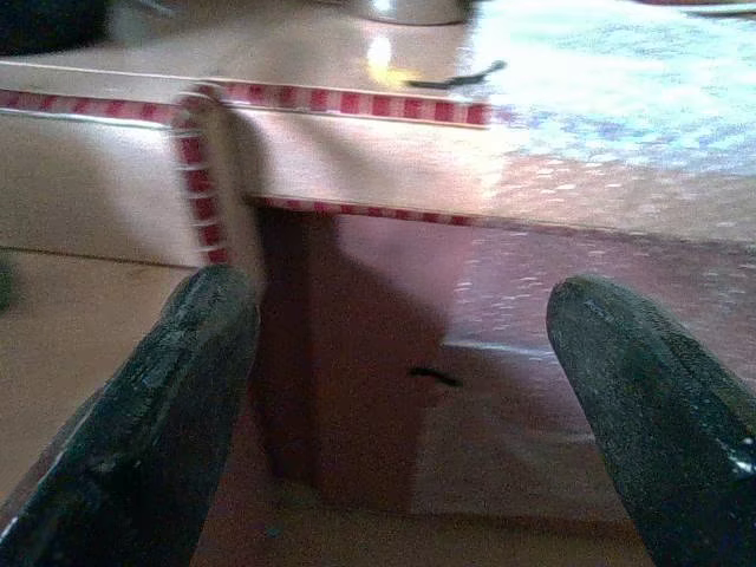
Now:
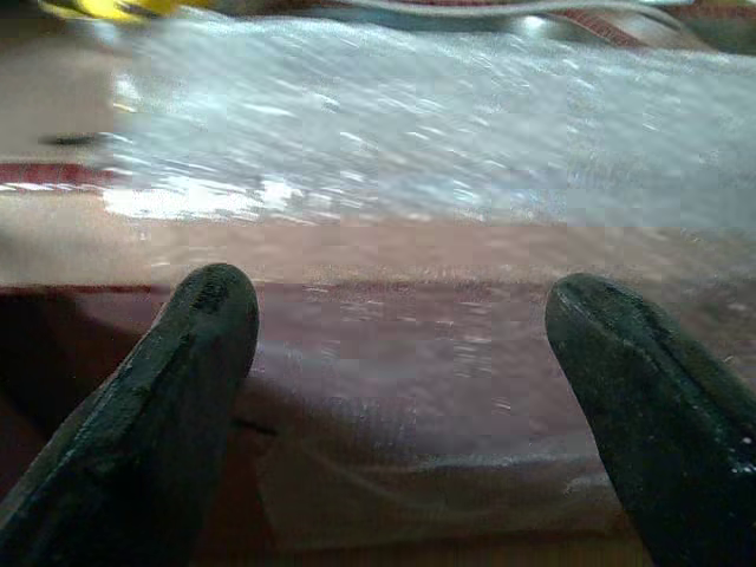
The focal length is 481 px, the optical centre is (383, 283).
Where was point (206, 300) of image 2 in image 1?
on the gripper
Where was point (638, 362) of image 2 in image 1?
on the gripper
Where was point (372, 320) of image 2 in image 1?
[630, 271]
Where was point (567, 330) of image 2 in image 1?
on the gripper
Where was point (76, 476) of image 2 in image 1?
on the gripper
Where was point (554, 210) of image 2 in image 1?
out of view
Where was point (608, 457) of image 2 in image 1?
on the gripper
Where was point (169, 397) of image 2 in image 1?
on the gripper
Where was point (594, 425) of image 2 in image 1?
on the gripper
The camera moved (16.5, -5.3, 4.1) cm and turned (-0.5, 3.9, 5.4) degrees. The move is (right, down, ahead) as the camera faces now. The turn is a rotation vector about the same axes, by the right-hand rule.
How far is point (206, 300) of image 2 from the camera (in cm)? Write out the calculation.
In image 1: it moves with the camera, so can't triangulate
Depth ≈ 8.4 cm
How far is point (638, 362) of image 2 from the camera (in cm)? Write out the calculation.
In image 1: it moves with the camera, so can't triangulate
Depth ≈ 7.2 cm
